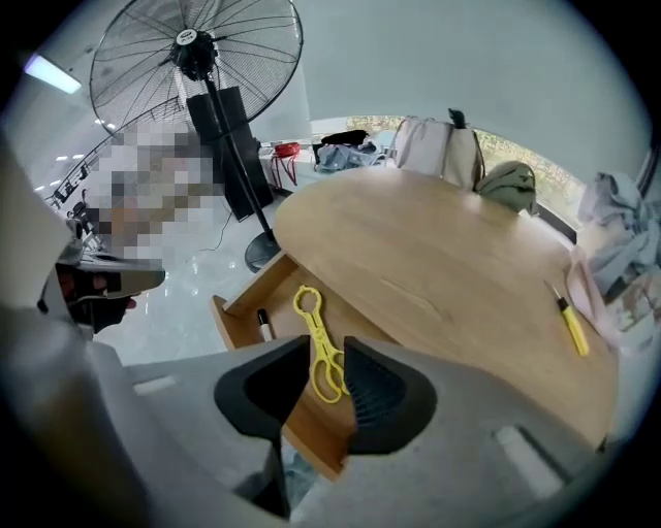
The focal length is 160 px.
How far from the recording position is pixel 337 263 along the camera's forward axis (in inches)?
9.15

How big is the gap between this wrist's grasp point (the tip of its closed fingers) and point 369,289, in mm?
111

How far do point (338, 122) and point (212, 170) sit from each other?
991mm

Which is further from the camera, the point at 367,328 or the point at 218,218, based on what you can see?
the point at 218,218

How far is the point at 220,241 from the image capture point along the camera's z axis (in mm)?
1121

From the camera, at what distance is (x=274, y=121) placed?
109.7cm

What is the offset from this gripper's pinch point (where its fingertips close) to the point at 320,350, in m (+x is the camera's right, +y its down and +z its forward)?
(-0.004, 0.103, 0.144)

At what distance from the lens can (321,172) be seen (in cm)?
78.5

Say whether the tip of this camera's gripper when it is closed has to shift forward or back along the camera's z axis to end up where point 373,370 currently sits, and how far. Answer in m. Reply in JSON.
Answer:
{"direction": "back", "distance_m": 0.035}

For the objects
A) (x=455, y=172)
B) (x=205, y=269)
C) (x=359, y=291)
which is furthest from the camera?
(x=205, y=269)

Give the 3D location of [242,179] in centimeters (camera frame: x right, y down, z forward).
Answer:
(-38.8, -37.1, 61.5)

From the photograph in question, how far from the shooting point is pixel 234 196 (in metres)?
1.149

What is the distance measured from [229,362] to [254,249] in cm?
96.4

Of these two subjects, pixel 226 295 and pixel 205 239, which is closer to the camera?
pixel 226 295

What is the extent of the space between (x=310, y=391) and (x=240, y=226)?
4.407 feet

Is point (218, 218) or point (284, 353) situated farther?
point (218, 218)

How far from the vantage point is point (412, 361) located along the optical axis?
0.065 metres

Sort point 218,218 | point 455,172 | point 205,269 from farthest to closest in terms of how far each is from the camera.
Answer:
point 218,218, point 205,269, point 455,172

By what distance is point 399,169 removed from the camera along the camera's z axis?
18.96 inches

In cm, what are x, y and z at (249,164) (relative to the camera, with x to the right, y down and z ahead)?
(-65.1, -81.0, 110.6)

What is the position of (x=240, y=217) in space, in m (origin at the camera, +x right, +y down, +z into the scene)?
(-0.778, -0.394, 1.265)

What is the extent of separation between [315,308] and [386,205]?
267 millimetres

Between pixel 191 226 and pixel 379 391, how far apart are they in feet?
7.018

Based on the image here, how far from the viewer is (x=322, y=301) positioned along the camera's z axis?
0.310 m

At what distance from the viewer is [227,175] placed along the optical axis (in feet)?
3.350

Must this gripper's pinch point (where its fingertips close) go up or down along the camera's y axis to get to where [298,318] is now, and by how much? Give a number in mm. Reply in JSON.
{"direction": "down", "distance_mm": 62}

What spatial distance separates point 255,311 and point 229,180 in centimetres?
122.4
